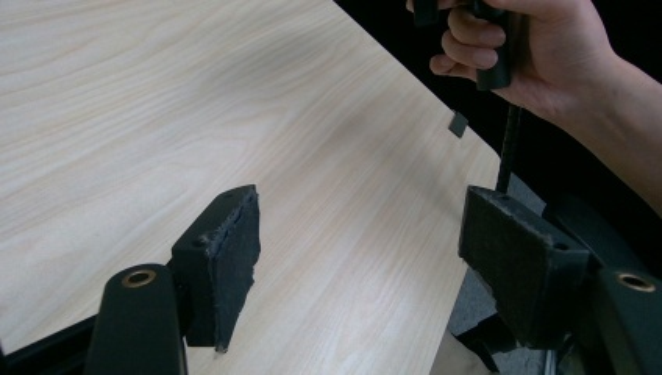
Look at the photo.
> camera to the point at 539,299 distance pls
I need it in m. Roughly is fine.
0.07 meters
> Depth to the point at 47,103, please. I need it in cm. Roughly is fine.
23 centimeters
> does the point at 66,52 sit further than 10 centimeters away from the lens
yes
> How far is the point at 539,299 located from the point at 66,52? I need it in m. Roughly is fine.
0.33 meters
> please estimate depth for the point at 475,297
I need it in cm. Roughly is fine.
104 centimeters
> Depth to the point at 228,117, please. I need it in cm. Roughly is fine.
29 centimeters
